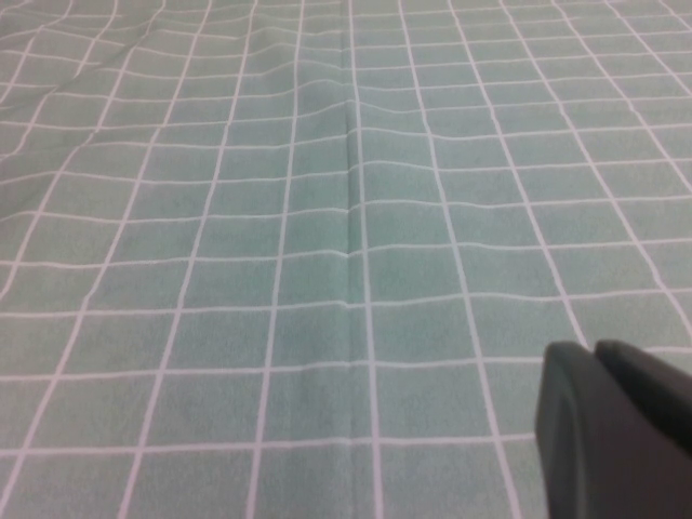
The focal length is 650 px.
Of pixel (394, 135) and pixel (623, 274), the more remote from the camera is pixel (394, 135).
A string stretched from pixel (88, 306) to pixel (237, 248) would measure 8 cm.
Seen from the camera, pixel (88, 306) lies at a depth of 33 cm.
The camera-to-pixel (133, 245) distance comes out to 37 cm.
